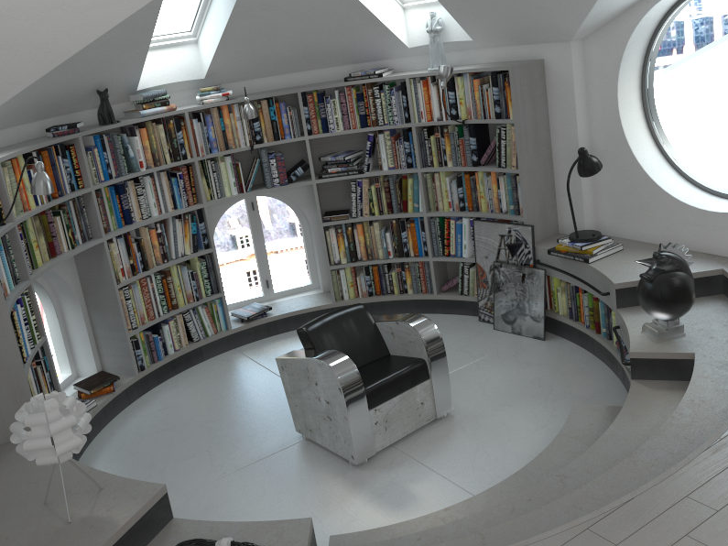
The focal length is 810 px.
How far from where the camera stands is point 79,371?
6.41 metres

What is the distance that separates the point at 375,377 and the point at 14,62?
286 centimetres

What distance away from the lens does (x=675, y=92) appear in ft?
78.5

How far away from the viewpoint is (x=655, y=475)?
3.50m

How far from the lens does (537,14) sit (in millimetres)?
5422

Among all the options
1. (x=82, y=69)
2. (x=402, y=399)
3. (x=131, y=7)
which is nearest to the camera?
(x=131, y=7)

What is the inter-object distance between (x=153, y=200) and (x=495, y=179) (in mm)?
2690

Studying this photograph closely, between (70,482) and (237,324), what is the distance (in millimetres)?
3221

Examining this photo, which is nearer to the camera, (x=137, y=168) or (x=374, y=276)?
(x=137, y=168)

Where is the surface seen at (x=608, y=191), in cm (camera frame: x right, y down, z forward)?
(182, -61, 601)

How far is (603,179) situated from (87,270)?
392 centimetres

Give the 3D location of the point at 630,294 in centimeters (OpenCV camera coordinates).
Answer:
(171, 14, 521)

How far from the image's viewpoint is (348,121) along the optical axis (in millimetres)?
6686

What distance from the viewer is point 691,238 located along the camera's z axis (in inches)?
218

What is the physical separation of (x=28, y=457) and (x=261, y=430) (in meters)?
2.19

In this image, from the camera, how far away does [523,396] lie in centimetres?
542

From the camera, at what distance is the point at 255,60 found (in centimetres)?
656

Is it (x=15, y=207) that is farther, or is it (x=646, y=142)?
(x=646, y=142)

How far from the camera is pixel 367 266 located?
710 centimetres

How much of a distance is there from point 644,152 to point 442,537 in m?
3.39

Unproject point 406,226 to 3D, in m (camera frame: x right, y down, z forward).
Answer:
(0.36, -0.40, 6.90)

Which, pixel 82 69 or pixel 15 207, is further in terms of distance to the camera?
pixel 82 69

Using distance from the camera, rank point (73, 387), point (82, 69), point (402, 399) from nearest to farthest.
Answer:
point (402, 399) < point (82, 69) < point (73, 387)
